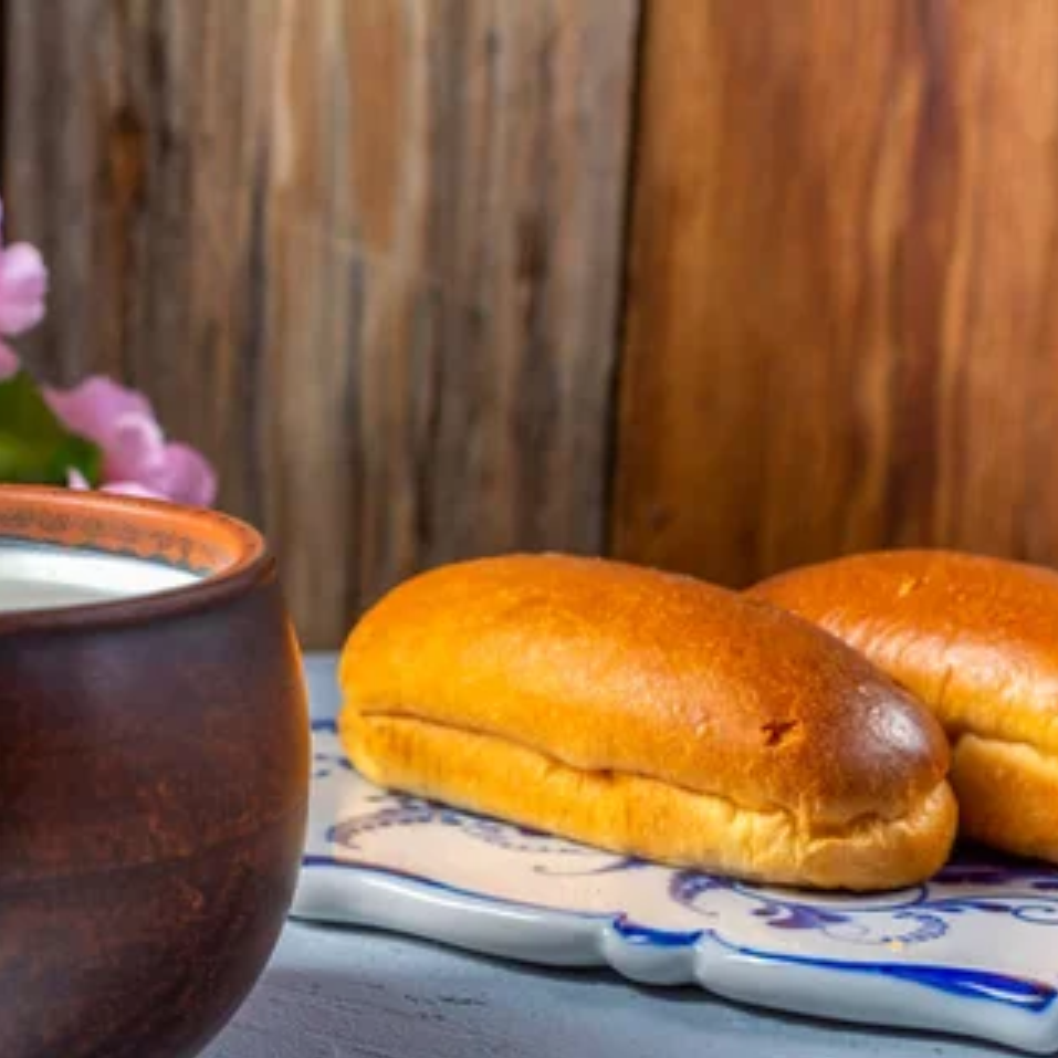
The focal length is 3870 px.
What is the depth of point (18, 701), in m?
0.478
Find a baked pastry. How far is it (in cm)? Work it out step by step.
Location: (648, 721)
Opposite edges: (349, 648), (953, 800)
Size in pixels = √((953 − 349)² + (800 − 648)²) = 623 px
Actual size ≈ 10.3 cm
Distance = focal length × actual size ÷ size in pixels = 3870 × 10.3 ÷ 623 = 64.0 cm
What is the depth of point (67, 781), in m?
0.480
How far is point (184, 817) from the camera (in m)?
0.489
